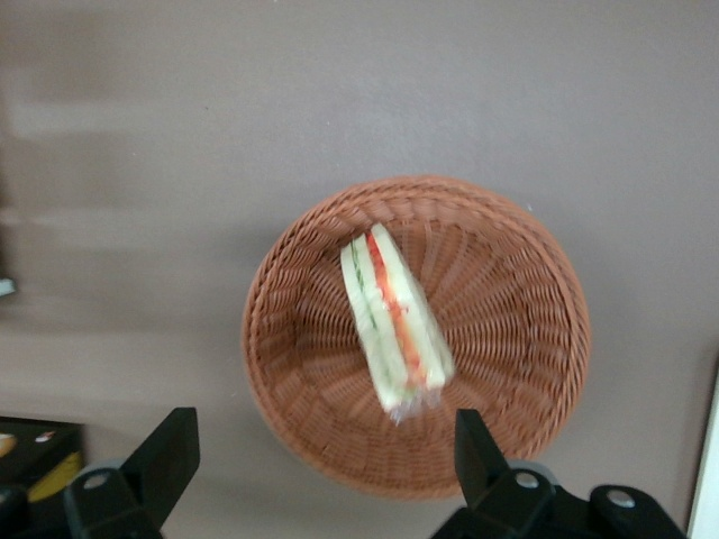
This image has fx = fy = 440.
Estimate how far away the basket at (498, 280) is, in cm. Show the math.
Actual span ≈ 29.0 cm
Opposite edges: (262, 411), (566, 259)
Apparent span = sqrt((566 - 262)^2 + (411 - 259)^2) = 340 px
Distance = focal length * actual span / apparent span = 440 * 29.0 / 340 = 37.5 cm
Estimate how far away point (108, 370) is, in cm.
45.4
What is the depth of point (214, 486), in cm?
47.7
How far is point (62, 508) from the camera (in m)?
0.097
